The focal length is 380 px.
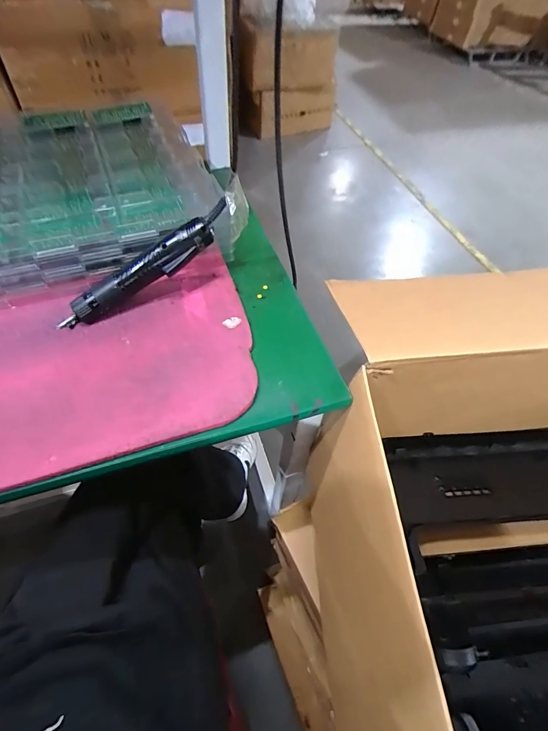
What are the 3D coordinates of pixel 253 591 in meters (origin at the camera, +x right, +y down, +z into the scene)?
(-0.058, 0.619, 1.041)

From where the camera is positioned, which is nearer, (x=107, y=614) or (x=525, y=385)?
(x=107, y=614)

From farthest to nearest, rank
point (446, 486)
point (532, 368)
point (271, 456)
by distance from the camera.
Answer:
1. point (271, 456)
2. point (446, 486)
3. point (532, 368)

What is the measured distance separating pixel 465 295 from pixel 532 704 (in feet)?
1.846

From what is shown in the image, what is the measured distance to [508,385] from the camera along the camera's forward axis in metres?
0.529

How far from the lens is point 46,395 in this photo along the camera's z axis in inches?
16.54

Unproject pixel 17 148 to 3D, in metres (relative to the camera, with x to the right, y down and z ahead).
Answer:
(-0.438, -0.371, 0.648)

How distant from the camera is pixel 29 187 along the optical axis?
1.863ft

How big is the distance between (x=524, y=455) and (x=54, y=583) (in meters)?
0.747

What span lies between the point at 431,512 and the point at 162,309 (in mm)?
502

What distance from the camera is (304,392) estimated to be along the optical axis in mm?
445

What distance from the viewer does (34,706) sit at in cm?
37.5

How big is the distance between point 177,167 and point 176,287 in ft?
0.716

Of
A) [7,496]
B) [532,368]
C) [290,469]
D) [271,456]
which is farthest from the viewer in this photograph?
[271,456]

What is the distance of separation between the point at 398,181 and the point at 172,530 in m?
2.383

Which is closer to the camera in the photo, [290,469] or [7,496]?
[7,496]

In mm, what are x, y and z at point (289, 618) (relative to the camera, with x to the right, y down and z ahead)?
(31, 521, 781)

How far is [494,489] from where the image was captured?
2.076ft

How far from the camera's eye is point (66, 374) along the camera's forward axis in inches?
17.03

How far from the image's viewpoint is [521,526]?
59.7cm

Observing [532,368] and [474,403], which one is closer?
[532,368]

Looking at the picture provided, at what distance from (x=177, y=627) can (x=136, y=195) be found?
568 mm

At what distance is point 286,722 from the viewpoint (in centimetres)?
76.6
